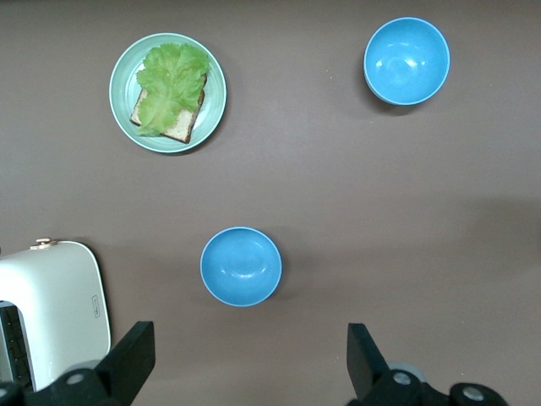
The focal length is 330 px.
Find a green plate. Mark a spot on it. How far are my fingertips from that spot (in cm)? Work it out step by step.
Where the fingertips would meet: pixel (252, 330), depth ≈ 16.4 cm
Green plate: pixel (124, 89), depth ≈ 56.0 cm
Forward = object depth − fingertip depth = 56.0 − 16.4 = 39.6 cm
Right of the fingertips ≈ -24.5 cm
Down from the fingertips ≈ -26.4 cm
Distance = √(forward² + right² + down²) = √(39.6² + (-24.5)² + (-26.4)²) = 53.5 cm
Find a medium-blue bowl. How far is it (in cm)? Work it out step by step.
Pixel: (407, 54)
Edges: (407, 17), (407, 104)
Size in the image = 104 − 17 = 87 px
Actual size ≈ 13.3 cm
Depth = focal length × actual size / size in the image = 330 × 13.3 / 87 = 50.4 cm
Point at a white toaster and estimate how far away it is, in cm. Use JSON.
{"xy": [55, 331], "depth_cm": 46.1}
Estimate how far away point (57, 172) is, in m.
0.59
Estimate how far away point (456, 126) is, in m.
0.56
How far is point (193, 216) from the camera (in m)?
0.59
